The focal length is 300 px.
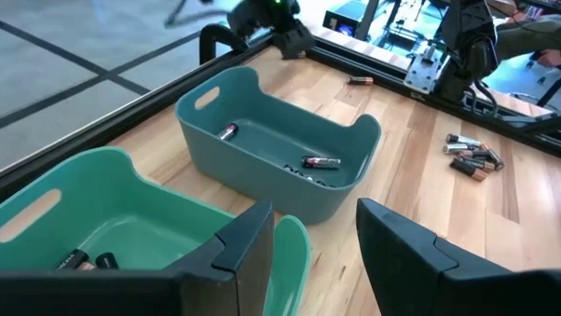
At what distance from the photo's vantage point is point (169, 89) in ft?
1.46

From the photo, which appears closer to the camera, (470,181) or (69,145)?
(69,145)

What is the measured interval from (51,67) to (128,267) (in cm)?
217.8

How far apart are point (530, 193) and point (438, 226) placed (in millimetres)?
187

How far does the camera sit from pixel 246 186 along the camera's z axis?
322 mm

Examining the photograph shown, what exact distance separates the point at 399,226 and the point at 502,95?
0.71 metres

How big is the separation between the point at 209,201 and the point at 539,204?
1.455 feet

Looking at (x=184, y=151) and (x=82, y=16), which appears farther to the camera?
(x=82, y=16)

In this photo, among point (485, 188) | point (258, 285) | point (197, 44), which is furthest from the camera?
point (197, 44)

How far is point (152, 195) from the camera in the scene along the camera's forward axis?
0.27 meters

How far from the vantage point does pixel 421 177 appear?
1.338ft

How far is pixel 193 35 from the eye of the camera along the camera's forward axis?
2511 mm

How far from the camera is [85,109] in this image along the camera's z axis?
1.66m

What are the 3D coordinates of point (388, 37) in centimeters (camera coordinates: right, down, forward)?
(92.6, -103.3, 256.4)

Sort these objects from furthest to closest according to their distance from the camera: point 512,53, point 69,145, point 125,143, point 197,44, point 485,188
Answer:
point 197,44 → point 512,53 → point 485,188 → point 125,143 → point 69,145

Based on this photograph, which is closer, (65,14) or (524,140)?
(524,140)

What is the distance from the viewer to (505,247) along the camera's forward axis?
0.34 meters

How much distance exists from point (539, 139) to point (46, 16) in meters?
3.11

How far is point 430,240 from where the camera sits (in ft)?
0.23

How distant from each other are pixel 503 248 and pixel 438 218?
0.08 meters

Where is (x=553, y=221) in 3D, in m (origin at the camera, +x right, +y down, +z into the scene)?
(0.361, 0.084, 0.383)

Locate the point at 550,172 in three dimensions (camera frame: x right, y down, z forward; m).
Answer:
(0.429, 0.024, 0.461)

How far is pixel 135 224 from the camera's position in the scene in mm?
289
